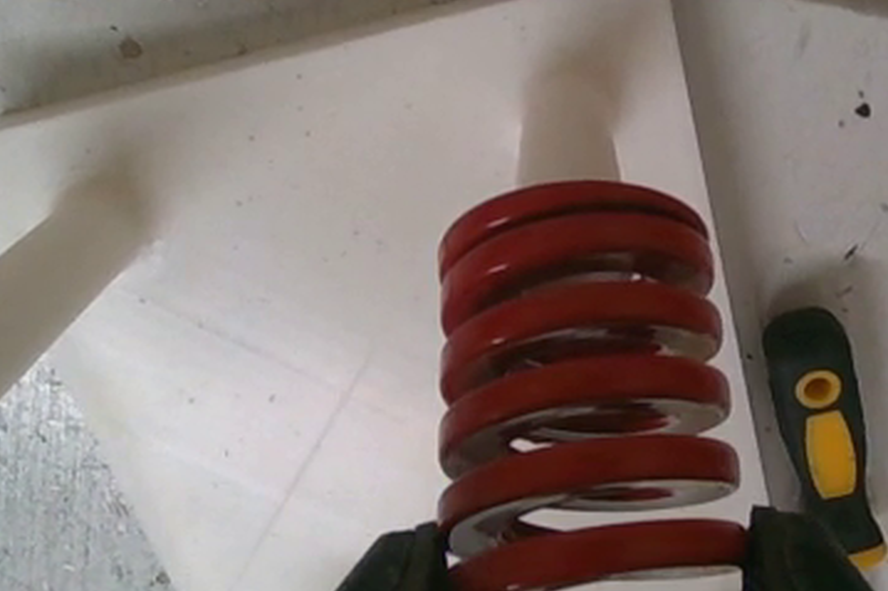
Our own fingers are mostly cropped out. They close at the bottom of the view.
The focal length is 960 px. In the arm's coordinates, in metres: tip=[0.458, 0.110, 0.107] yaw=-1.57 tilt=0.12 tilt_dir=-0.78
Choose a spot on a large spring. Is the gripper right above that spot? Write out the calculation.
Large spring: at (577, 391)
Going straight down, the gripper lands at: (583, 567)
Gap right in the image ≈ 0.000 m
Gap up in the image ≈ 0.018 m
Image right, in the arm's axes = (cos(yaw), sin(yaw)) = (cos(-1.57), sin(-1.57)) = (0.001, -1.000)
Image up, in the arm's axes = (-sin(yaw), cos(yaw)) = (1.000, 0.001)
Move = gap right · image right + gap up · image up = 0.000 · (0.001, -1.000) + 0.018 · (1.000, 0.001) = (0.018, 0.000) m
Goal = tip + move = (0.458, 0.110) + (0.018, 0.000) = (0.476, 0.110) m
Distance to move = √(0.018² + 0.000²) = 0.018 m
Lined up (within 0.02 m)? 0.018 < 0.02, so yes
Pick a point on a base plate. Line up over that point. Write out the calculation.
Base plate: at (288, 364)
Going straight down, the gripper lands at: (583, 567)
Gap right in the image ≈ -0.050 m
Gap up in the image ≈ -0.023 m (as if seen from straight overhead; perspective puts the point's pixel above the landing spot)
Image right, in the arm's axes = (cos(yaw), sin(yaw)) = (cos(-1.57), sin(-1.57)) = (0.001, -1.000)
Image up, in the arm's axes = (-sin(yaw), cos(yaw)) = (1.000, 0.001)
Move = gap right · image right + gap up · image up = -0.050 · (0.001, -1.000) + (-0.023) · (1.000, 0.001) = (-0.023, 0.050) m
Goal = tip + move = (0.458, 0.110) + (-0.023, 0.050) = (0.435, 0.160) m
Distance to move = √((-0.023)² + 0.050²) = 0.055 m
Lined up before moving (within 0.02 m)? 0.055 ≥ 0.02, so no
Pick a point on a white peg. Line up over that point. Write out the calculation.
White peg: at (575, 129)
Going straight down, the gripper lands at: (583, 567)
Gap right in the image ≈ 0.004 m
Gap up in the image ≈ 0.027 m
Image right, in the arm's axes = (cos(yaw), sin(yaw)) = (cos(-1.57), sin(-1.57)) = (0.001, -1.000)
Image up, in the arm's axes = (-sin(yaw), cos(yaw)) = (1.000, 0.001)
Move = gap right · image right + gap up · image up = 0.004 · (0.001, -1.000) + 0.027 · (1.000, 0.001) = (0.027, -0.004) m
Goal = tip + move = (0.458, 0.110) + (0.027, -0.004) = (0.485, 0.106) m
Distance to move = √(0.027² + (-0.004)²) = 0.027 m
Lined up before moving (within 0.02 m)? 0.027 ≥ 0.02, so no
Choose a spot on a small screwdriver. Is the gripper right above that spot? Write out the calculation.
Small screwdriver: at (827, 433)
Going straight down, the gripper lands at: (583, 567)
Gap right in the image ≈ 0.052 m
Gap up in the image ≈ -0.037 m (as if seen from straight overhead; perspective puts the point's pixel above the landing spot)
Image right, in the arm's axes = (cos(yaw), sin(yaw)) = (cos(-1.57), sin(-1.57)) = (0.001, -1.000)
Image up, in the arm's axes = (-sin(yaw), cos(yaw)) = (1.000, 0.001)
Move = gap right · image right + gap up · image up = 0.052 · (0.001, -1.000) + (-0.037) · (1.000, 0.001) = (-0.037, -0.052) m
Goal = tip + move = (0.458, 0.110) + (-0.037, -0.052) = (0.421, 0.058) m
Distance to move = √((-0.037)² + (-0.052)²) = 0.064 m
Lined up (within 0.02 m)? 0.064 ≥ 0.02, so no
